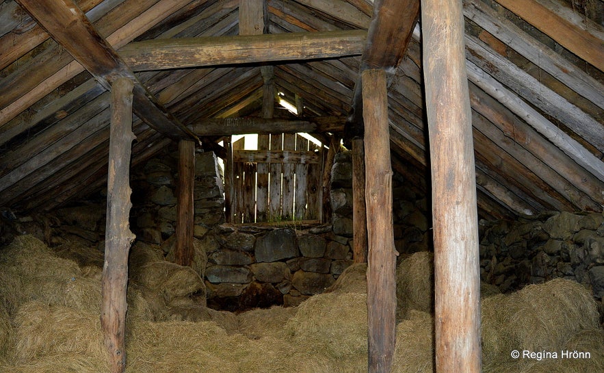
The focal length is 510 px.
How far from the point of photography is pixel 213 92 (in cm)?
623

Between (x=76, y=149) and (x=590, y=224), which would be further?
(x=76, y=149)

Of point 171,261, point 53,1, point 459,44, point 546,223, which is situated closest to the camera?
point 459,44

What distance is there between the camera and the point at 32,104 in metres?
4.17

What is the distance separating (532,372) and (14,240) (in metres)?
5.07

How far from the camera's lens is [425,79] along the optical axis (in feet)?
8.25

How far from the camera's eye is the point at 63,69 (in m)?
4.04

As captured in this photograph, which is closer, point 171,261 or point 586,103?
point 586,103

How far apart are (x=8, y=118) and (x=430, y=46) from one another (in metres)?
3.39

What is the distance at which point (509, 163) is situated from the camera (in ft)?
15.1

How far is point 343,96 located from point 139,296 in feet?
10.7

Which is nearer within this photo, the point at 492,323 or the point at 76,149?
the point at 492,323

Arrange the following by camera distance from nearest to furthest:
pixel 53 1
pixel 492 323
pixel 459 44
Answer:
pixel 459 44 → pixel 53 1 → pixel 492 323

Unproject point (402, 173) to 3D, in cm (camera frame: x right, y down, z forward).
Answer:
(152, -20, 772)

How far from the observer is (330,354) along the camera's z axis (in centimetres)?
441

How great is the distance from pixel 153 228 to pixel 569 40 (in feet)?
20.2

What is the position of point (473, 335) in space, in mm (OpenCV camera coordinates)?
(752, 653, 2229)

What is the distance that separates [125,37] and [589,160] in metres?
3.64

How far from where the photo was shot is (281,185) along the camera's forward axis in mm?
8516

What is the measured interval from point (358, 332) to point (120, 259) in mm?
2078

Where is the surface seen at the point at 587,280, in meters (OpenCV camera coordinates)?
(2.37, 0.79, 4.24)

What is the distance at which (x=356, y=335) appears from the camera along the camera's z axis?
174 inches

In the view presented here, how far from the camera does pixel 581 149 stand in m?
3.70
